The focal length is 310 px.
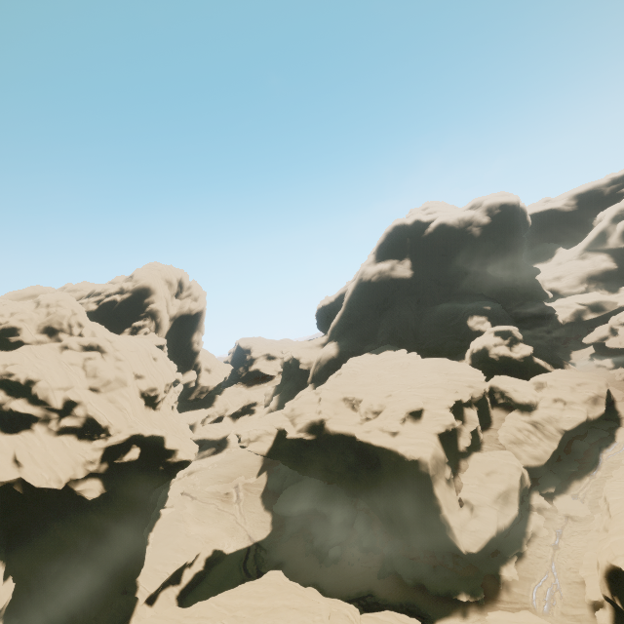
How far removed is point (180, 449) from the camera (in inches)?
1606

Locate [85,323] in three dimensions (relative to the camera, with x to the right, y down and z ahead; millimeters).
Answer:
(-38008, 1880, 52312)

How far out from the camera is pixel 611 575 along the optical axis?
20906mm

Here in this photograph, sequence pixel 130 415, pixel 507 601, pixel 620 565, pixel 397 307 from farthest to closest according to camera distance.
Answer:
pixel 397 307, pixel 130 415, pixel 507 601, pixel 620 565

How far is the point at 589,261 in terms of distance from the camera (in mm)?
72812

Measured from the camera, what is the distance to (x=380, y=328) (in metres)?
68.4

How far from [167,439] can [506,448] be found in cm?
4079

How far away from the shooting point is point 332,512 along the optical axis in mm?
43156

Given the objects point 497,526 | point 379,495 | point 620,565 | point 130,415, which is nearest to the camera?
point 620,565

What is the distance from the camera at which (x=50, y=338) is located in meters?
48.8

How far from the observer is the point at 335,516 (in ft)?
139

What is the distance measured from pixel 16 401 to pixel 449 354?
65374 millimetres

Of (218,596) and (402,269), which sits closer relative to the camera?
(218,596)

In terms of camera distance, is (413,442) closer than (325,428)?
Yes

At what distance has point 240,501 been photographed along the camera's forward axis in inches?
2322

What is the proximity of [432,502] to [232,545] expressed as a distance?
118ft

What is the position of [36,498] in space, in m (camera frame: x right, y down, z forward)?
(-30.24, 20.50, 34.25)

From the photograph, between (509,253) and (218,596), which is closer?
(218,596)

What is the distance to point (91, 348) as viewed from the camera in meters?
48.1

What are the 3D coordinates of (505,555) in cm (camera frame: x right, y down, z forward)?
(1717, 2159, 2769)

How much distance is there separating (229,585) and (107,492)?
2094 centimetres

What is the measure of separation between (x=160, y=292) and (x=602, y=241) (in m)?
104

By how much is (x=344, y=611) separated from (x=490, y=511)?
17963mm
